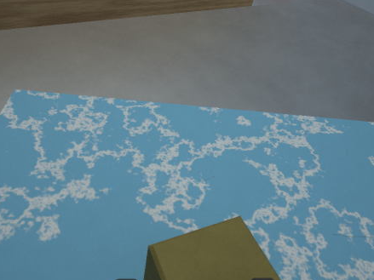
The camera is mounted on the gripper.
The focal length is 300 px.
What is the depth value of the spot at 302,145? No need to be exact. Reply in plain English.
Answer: I'd say 9in.
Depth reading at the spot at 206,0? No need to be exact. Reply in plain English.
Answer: It's about 25in away.
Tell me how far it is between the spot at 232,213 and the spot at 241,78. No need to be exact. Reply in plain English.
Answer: The distance is about 6in.
